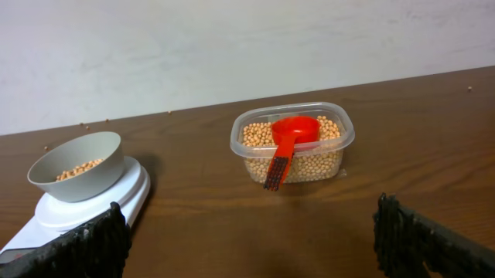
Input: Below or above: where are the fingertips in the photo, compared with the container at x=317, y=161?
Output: The fingertips appear below the container at x=317, y=161 in the photo.
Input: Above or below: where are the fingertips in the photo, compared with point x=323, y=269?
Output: The fingertips appear above point x=323, y=269 in the photo.
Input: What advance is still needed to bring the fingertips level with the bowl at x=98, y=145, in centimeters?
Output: The remaining forward travel before the fingers are even with the bowl at x=98, y=145 is 28.1 centimeters.
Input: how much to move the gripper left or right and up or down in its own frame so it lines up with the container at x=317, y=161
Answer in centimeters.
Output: The alignment correction needed for the container at x=317, y=161 in gripper coordinates is 9.0 centimeters right and 8.7 centimeters down.
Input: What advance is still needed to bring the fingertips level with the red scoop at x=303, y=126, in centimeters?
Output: The remaining forward travel before the fingers are even with the red scoop at x=303, y=126 is 24.9 centimeters.
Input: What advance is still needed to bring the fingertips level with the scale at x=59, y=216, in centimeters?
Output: The remaining forward travel before the fingers are even with the scale at x=59, y=216 is 17.2 centimeters.
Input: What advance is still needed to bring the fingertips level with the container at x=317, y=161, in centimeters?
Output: The remaining forward travel before the fingers are even with the container at x=317, y=161 is 20.4 centimeters.
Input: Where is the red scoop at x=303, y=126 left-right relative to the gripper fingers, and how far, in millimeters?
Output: Compared with the fingertips, the red scoop at x=303, y=126 sits off to the side by 79 millimeters right.
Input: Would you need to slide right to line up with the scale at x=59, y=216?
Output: No.
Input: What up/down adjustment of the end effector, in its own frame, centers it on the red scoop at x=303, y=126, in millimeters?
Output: In the tool frame, the vertical correction needed to align with the red scoop at x=303, y=126 is 58 millimeters down.
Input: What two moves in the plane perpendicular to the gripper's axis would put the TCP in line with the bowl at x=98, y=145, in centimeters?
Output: To line the gripper up with the bowl at x=98, y=145 in its own frame, it should move 23.5 centimeters left and 10.5 centimeters down.
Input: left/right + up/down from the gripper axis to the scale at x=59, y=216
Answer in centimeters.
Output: Aligning the claw with the scale at x=59, y=216 in gripper coordinates takes 23.7 centimeters left and 15.1 centimeters down.
